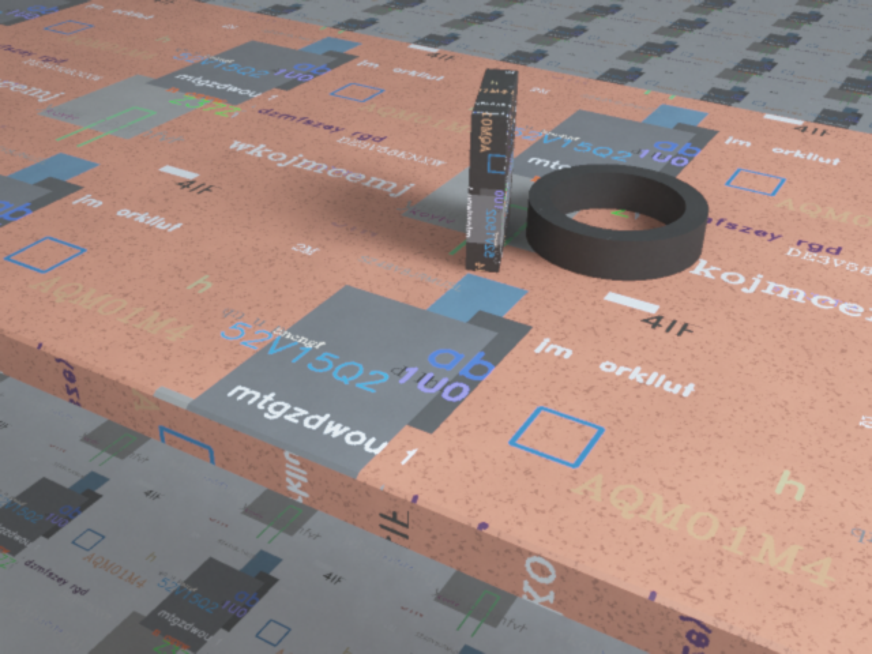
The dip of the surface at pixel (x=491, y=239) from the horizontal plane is 90°.
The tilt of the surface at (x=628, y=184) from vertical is 0°.
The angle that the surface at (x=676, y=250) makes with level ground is 90°.
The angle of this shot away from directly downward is 58°.
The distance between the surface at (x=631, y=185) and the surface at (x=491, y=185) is 12.4cm.
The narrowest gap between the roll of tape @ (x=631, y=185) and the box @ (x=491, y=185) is 1.1cm.
